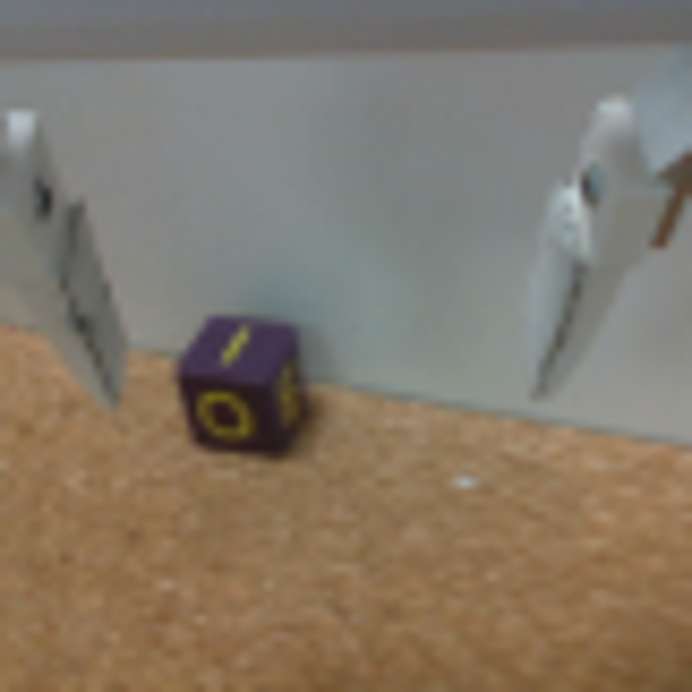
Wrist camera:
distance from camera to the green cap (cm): Not in view.
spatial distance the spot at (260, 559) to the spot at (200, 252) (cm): 11.9
